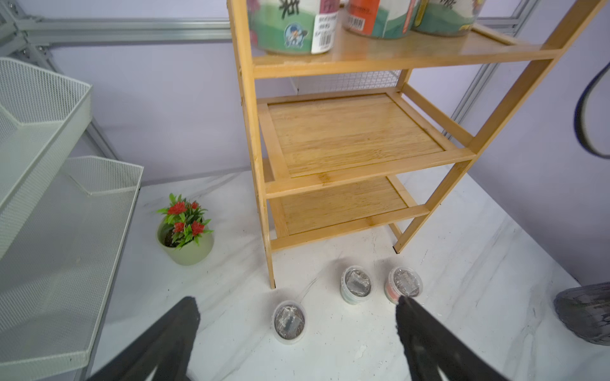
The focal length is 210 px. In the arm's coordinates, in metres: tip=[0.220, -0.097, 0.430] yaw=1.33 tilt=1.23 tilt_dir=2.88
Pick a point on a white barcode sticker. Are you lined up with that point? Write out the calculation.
White barcode sticker: pixel (325, 33)
Where the gripper would land if lowered vertically: below the picture
Gap right in the picture ≈ 0.019 m
Gap up in the picture ≈ 0.176 m
Picture right, in the arm's axes = (cos(yaw), sin(yaw)) = (cos(1.33), sin(1.33)) = (0.238, 0.971)
Picture up, in the arm's axes = (-sin(yaw), cos(yaw)) = (-0.971, 0.238)
Move = gap right × picture right + gap up × picture up = 0.019 × (0.238, 0.971) + 0.176 × (-0.971, 0.238) = (-0.166, 0.060) m
New position = tip + move = (0.220, -0.097) + (-0.166, 0.060) = (0.054, -0.037) m
Distance to move = √((-0.166)² + 0.060²) = 0.177 m
Lined up (within 0.02 m)? 0.177 ≥ 0.02, so no
